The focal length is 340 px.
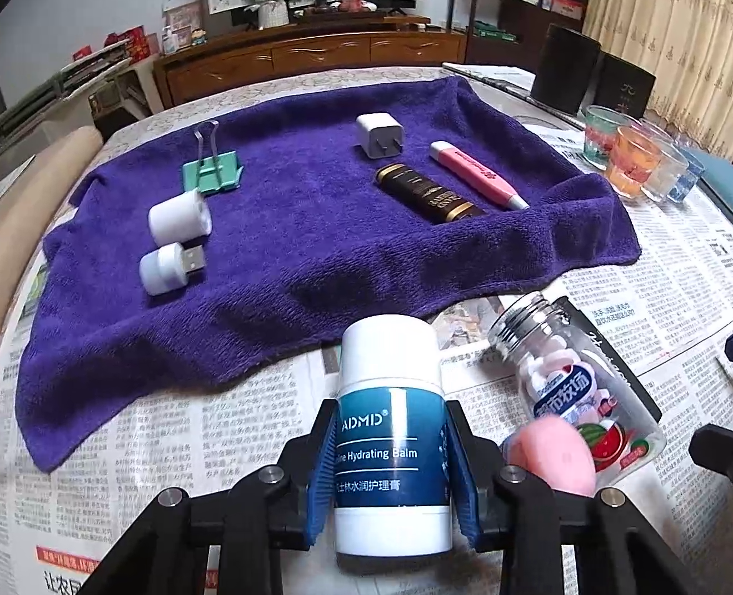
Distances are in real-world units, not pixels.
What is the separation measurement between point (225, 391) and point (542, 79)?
1.546 ft

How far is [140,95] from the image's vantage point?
52.77 inches

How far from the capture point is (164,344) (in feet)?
0.37

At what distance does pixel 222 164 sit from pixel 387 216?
12.5 cm

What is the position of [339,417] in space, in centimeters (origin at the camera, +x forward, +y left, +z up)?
(10.1, 0.9, -3.7)

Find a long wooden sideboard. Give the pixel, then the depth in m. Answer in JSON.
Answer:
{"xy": [313, 56], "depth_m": 1.577}

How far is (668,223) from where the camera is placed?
0.21 meters

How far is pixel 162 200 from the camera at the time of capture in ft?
0.72

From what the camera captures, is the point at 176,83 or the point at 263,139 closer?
the point at 263,139

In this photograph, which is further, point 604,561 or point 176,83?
point 176,83

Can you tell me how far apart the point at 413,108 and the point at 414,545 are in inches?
12.42

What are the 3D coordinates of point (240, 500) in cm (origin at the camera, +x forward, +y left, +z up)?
(6.4, 2.9, -4.5)

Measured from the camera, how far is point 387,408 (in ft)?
0.30

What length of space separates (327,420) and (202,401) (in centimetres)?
6.6

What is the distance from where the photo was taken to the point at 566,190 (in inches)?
6.89

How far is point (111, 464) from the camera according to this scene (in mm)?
108

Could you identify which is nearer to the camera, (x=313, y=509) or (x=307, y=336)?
(x=313, y=509)

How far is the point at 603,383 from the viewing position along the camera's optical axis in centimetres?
9.3
